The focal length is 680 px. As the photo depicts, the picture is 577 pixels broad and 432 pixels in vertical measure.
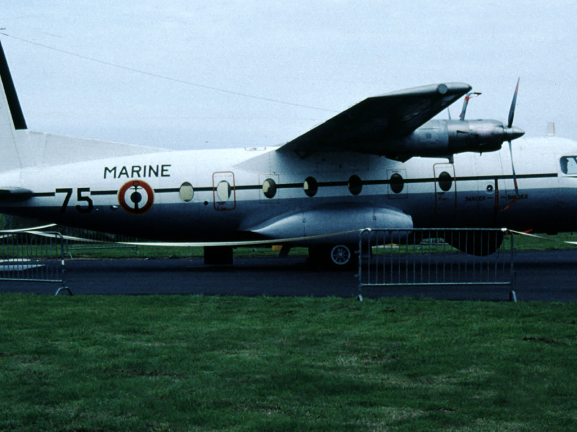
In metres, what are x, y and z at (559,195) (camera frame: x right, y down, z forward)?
(7.83, -0.59, 19.63)

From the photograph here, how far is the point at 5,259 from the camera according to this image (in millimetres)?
16103

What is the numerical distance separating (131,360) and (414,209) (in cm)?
1293

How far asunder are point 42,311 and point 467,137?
1166 cm

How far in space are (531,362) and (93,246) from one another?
29029 millimetres

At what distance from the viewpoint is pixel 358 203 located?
19268 mm

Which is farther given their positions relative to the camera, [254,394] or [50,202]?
[50,202]

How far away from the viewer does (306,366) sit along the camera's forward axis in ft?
24.5

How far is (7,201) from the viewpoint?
1906 cm

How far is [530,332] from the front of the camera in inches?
362

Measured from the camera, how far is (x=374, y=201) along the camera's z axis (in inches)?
761

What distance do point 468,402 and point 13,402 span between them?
160 inches

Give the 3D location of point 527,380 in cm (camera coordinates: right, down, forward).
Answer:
(234, 161, 672)

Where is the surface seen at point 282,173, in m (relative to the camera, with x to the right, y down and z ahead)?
(-0.17, -1.22, 19.42)

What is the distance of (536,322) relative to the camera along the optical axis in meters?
9.95

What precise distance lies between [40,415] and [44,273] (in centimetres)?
1322

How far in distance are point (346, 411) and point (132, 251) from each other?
2531cm

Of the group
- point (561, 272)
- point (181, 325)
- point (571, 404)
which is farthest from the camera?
point (561, 272)

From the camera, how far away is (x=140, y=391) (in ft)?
21.4

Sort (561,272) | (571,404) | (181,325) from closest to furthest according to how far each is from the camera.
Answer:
1. (571,404)
2. (181,325)
3. (561,272)

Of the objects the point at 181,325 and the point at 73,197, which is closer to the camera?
the point at 181,325

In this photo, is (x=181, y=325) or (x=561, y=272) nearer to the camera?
(x=181, y=325)

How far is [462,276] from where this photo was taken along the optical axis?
16.4m
